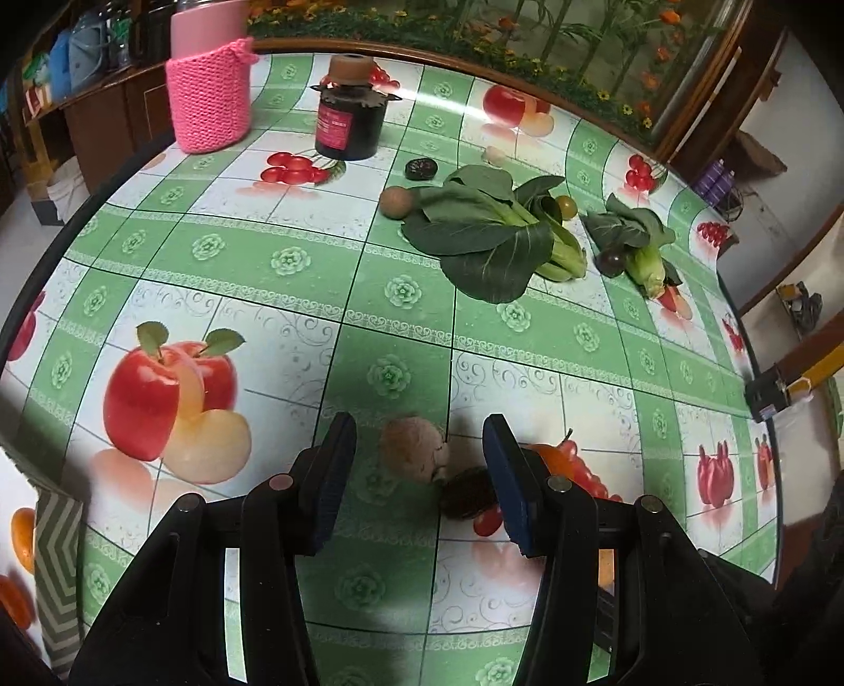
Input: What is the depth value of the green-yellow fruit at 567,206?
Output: Approx. 26.0 centimetres
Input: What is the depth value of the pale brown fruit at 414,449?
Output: Approx. 13.9 centimetres
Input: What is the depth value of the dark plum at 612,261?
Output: Approx. 23.6 centimetres
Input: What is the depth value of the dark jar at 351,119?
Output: Approx. 20.4 centimetres
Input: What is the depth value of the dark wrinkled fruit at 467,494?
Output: Approx. 12.7 centimetres
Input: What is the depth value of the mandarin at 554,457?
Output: Approx. 15.1 centimetres
